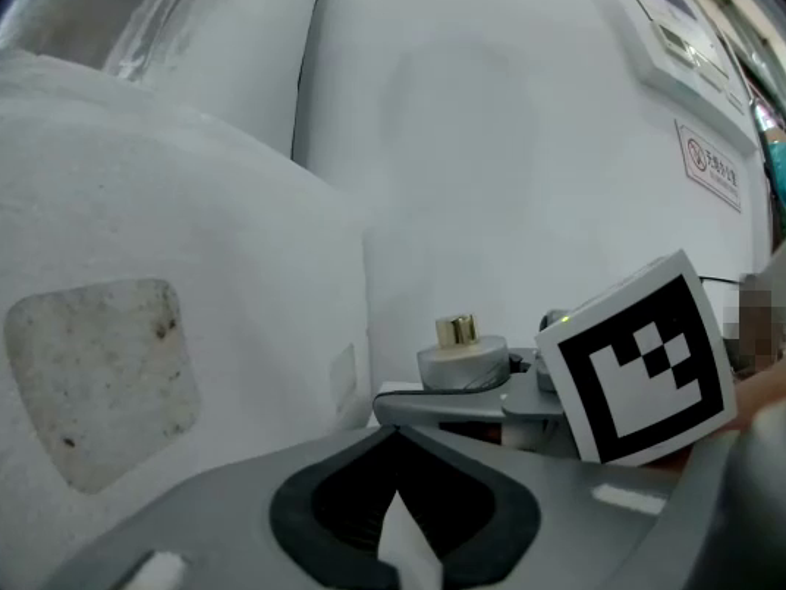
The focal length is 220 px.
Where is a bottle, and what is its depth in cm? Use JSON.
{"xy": [461, 354], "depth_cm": 13.7}
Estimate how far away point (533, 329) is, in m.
0.259
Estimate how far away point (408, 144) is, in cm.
22.8
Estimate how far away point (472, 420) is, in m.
0.103
